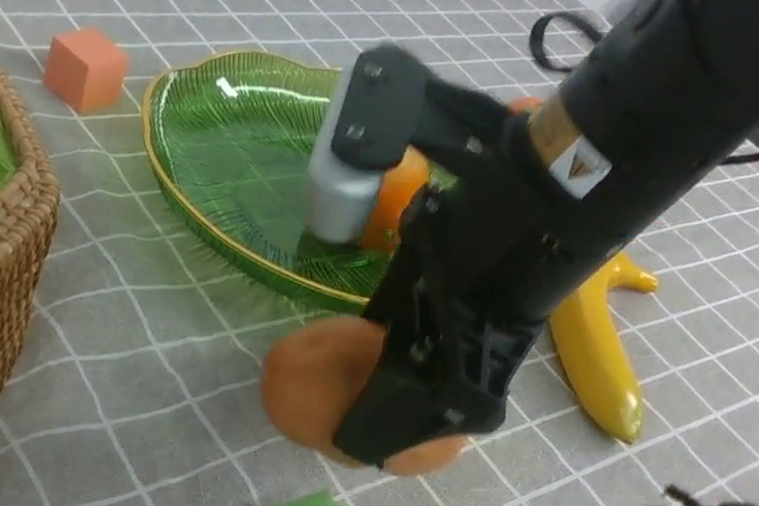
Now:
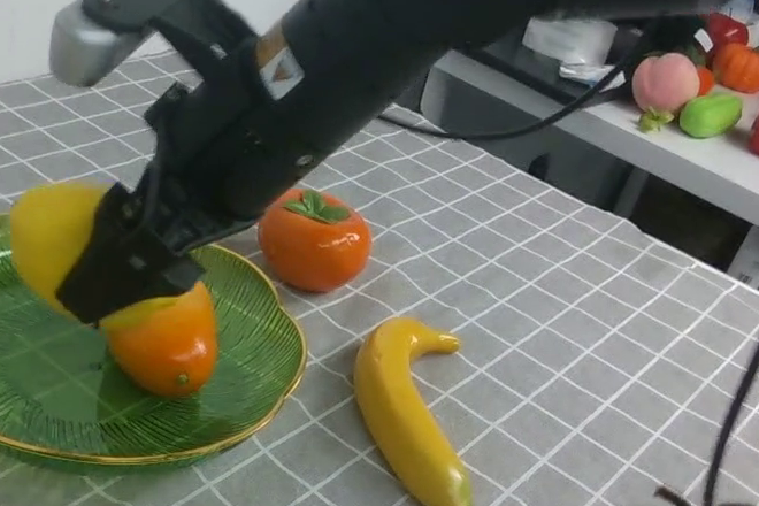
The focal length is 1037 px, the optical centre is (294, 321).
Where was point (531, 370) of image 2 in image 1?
[723, 331]
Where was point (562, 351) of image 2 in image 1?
[758, 322]
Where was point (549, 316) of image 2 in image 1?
[751, 287]
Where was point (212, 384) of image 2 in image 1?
hidden
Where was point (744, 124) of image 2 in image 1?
out of view
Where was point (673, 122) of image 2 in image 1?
out of view
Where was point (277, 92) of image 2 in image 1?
moved
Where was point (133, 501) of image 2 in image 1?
hidden
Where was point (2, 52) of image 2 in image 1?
out of view
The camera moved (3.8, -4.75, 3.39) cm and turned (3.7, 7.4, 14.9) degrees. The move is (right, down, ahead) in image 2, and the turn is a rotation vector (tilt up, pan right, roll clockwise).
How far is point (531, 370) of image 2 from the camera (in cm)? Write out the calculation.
In image 1: (723, 331)
Lens distortion: small
Without the rotation = (723, 331) rotated by (-3.7, -7.4, -14.9) degrees = (572, 306)
Disparity in y = 306 - 370 = -64 px
Pixels from centre = 306 - 321 = -15 px
Depth = (focal length * move down - pixels from centre * move ahead) / disparity = (1037 * (-4.75) - (-15) * 3.39) / (-64) = (-4925.75 - (-50.85)) / (-64) = -4874.9 / (-64) = 76.2 cm
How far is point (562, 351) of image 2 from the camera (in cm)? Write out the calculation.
In image 1: (758, 322)
Lens distortion: small
Without the rotation = (758, 322) rotated by (-3.7, -7.4, -14.9) degrees = (600, 290)
Disparity in y = 290 - 351 = -61 px
Pixels from centre = 290 - 321 = -31 px
Depth = (focal length * move down - pixels from centre * move ahead) / disparity = (1037 * (-4.75) - (-31) * 3.39) / (-61) = (-4925.75 - (-105.09)) / (-61) = -4820.66 / (-61) = 79.0 cm
